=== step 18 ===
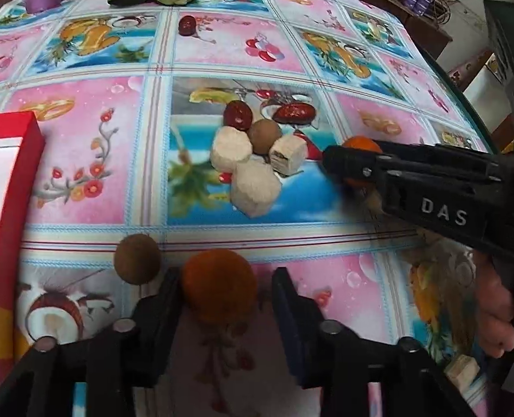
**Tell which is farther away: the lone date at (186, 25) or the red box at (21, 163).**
The lone date.

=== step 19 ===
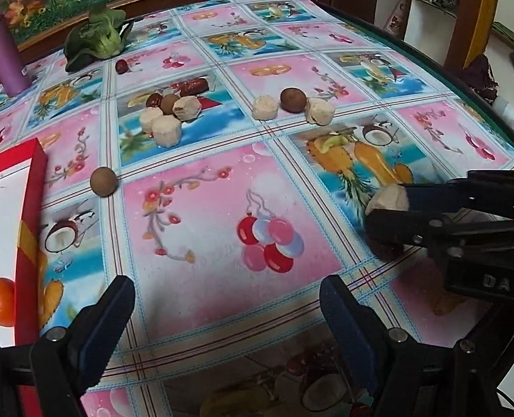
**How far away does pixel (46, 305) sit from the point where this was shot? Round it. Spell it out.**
Fourteen centimetres.

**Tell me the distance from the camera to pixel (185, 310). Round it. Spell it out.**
Fourteen centimetres.

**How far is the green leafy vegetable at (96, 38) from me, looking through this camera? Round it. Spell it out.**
Thirty-two centimetres.

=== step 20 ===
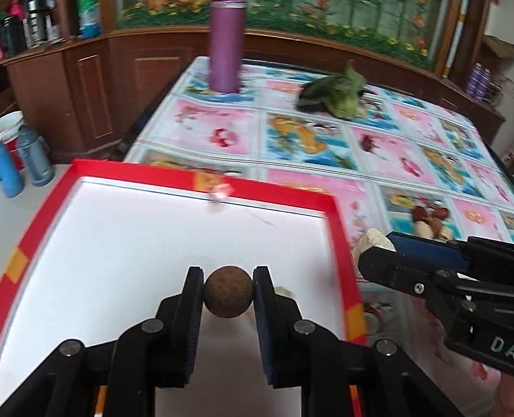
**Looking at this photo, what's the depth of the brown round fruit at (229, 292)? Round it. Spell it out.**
Eleven centimetres.

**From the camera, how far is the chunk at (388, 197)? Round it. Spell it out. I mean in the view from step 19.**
Seventeen centimetres.

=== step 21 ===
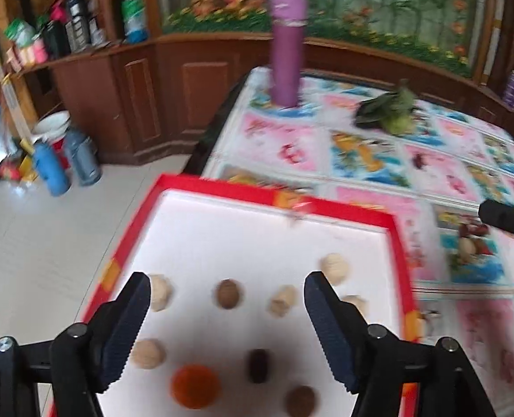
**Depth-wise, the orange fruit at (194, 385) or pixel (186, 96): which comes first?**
The orange fruit at (194, 385).

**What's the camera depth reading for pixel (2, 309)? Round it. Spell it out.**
Seventy-eight centimetres.

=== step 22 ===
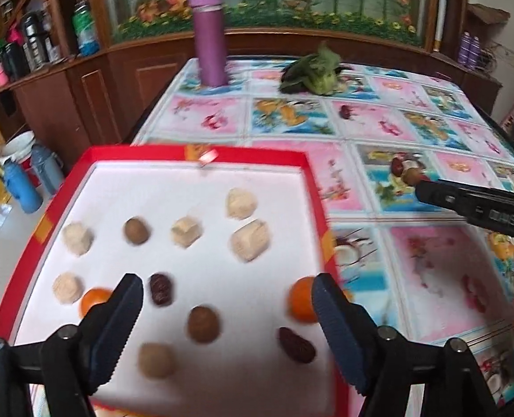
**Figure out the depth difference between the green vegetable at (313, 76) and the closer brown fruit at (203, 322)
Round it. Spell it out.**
Twenty-nine centimetres.

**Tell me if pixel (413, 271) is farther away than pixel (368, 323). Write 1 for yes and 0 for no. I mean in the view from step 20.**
0

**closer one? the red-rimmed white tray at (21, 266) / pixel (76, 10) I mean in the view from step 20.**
The red-rimmed white tray at (21, 266).

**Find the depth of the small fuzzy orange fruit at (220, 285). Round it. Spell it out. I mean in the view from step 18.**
Ten centimetres.

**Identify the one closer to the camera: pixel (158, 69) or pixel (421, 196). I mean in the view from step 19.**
Pixel (421, 196).

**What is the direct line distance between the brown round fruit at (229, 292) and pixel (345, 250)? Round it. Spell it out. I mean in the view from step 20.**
Fourteen centimetres.

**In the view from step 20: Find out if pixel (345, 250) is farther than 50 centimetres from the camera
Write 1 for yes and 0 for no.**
0

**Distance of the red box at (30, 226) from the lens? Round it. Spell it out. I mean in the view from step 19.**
Fifteen centimetres.

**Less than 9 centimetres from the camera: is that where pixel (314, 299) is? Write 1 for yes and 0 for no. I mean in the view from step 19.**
0

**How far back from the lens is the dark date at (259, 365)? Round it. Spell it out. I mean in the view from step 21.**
Eighteen centimetres.

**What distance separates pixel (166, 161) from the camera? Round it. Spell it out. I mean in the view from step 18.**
Fifteen centimetres.

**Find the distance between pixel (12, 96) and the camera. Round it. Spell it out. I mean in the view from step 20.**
One hundred eighteen centimetres.

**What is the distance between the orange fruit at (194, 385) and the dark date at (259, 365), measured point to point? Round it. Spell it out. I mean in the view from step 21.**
Six centimetres.

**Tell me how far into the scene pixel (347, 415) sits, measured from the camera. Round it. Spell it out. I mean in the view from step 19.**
Eleven centimetres.

